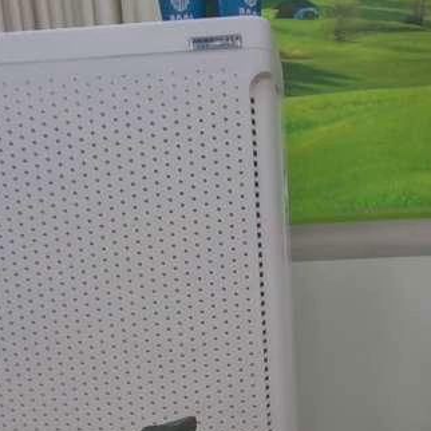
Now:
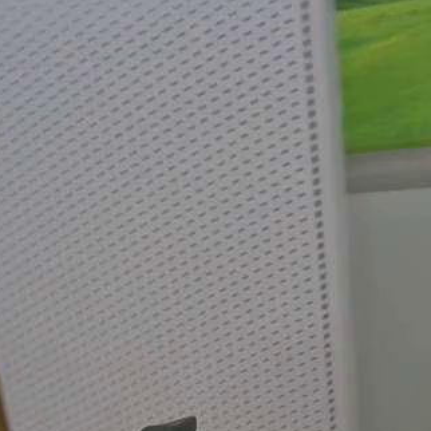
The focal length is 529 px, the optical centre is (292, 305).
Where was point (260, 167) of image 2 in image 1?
[209, 239]
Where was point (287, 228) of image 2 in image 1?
[232, 293]
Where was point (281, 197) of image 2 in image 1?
[228, 265]
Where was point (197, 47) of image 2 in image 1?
[154, 132]
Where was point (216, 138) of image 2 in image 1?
[168, 211]
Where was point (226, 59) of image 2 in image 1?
[181, 144]
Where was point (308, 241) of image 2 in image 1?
[250, 309]
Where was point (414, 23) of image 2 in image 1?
[356, 110]
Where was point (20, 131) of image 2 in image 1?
out of view
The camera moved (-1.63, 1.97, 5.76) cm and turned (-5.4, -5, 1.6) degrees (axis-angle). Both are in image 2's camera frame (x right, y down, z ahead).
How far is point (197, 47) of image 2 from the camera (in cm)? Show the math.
Match in image 1: (154, 132)
Lens distortion: small
Without the rotation = (154, 132) rotated by (5.4, 5, -1.6) degrees = (193, 82)
Shift in y = 82 - 47 = 35 px
Pixels from centre = 82 - 305 = -223 px
Depth = (focal length × move down - pixels from centre × move ahead) / shift = (529 × 1.97 - (-223) × 5.76) / 35 = (1042.13 - (-1284.48)) / 35 = 2326.61 / 35 = 66.5 cm
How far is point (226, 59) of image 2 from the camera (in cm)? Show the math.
Match in image 1: (181, 144)
Lens distortion: small
Without the rotation = (181, 144) rotated by (5.4, 5, -1.6) degrees = (220, 93)
Shift in y = 93 - 59 = 34 px
Pixels from centre = 93 - 305 = -212 px
Depth = (focal length × move down - pixels from centre × move ahead) / shift = (529 × 1.97 - (-212) × 5.76) / 34 = (1042.13 - (-1221.12)) / 34 = 2263.25 / 34 = 66.6 cm
